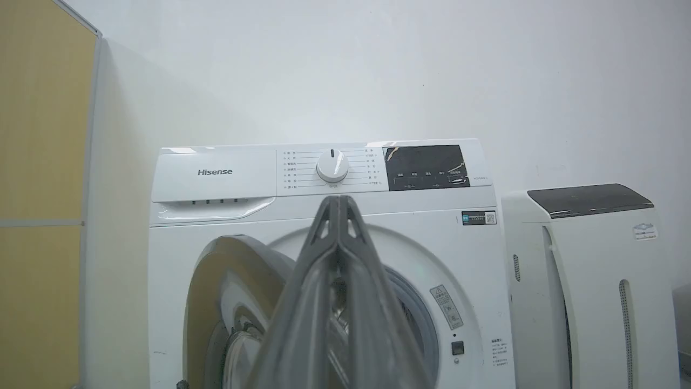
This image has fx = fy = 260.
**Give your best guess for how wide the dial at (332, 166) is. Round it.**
approx. 6 centimetres

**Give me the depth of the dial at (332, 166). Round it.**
approx. 47 centimetres

